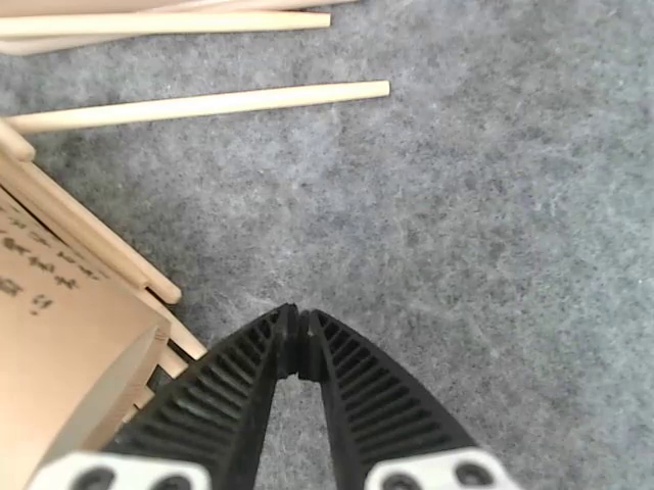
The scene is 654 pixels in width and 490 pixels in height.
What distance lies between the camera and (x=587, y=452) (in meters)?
0.130

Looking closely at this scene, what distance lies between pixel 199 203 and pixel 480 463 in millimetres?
108

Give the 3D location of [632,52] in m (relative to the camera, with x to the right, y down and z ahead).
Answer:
(0.091, -0.060, 0.142)

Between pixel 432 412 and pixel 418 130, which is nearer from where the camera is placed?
pixel 432 412

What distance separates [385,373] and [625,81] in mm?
118

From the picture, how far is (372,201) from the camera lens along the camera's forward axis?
0.142 m

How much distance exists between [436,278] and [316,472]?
0.219 ft

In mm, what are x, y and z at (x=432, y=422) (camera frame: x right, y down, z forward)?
(18, 33, 86)

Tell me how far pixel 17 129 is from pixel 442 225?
0.131 m

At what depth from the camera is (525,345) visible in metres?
0.135

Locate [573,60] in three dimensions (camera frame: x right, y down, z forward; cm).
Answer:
(7.3, -5.7, 14.3)

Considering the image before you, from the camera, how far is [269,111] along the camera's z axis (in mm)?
147

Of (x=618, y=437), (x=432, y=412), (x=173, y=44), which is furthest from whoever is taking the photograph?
(x=173, y=44)

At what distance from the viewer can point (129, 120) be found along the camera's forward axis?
14.6 cm

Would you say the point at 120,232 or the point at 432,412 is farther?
the point at 120,232

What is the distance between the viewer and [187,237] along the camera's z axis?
0.144 m

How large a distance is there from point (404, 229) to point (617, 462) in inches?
3.51

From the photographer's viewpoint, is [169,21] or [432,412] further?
[169,21]

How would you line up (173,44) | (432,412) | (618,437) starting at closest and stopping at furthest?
1. (432,412)
2. (618,437)
3. (173,44)

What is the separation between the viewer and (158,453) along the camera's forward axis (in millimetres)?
78

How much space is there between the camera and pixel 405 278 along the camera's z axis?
139 millimetres

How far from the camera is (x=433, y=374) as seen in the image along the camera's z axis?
135 mm

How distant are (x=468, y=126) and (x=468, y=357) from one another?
0.231ft
